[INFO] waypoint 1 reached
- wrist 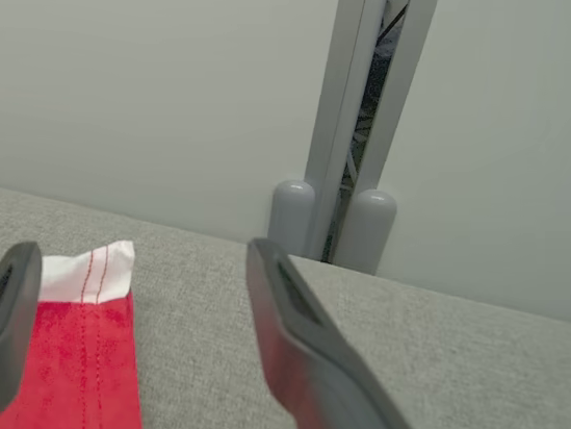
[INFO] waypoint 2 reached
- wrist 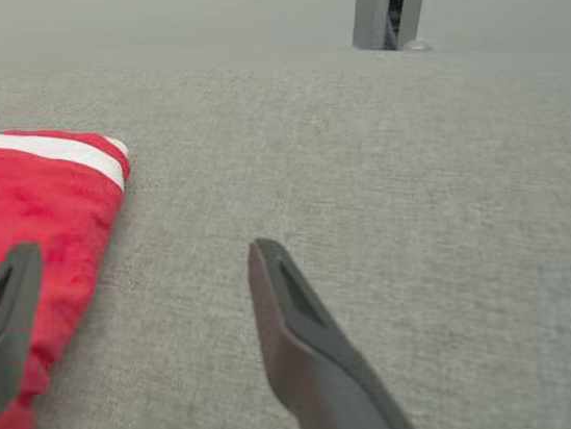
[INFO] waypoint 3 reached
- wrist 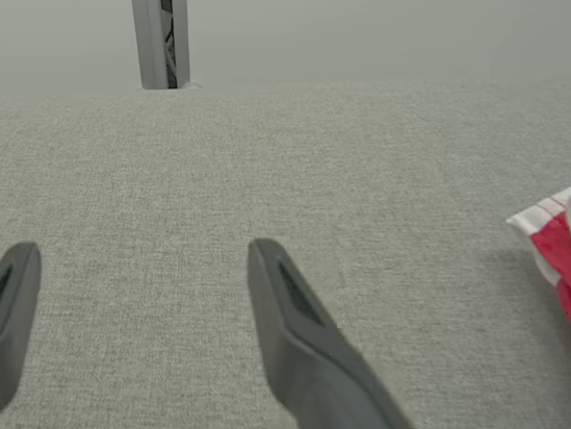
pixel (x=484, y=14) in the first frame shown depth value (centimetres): 41
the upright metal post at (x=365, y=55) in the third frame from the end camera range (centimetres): 44
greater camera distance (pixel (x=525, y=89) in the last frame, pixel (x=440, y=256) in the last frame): pixel (x=525, y=89) in the last frame
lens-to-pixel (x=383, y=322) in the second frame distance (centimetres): 17
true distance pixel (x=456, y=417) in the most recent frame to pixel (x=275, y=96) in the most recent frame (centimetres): 26
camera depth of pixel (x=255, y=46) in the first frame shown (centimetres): 45
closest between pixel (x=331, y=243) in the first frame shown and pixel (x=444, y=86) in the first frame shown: pixel (x=444, y=86) in the first frame shown
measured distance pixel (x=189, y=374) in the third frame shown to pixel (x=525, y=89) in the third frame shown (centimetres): 33
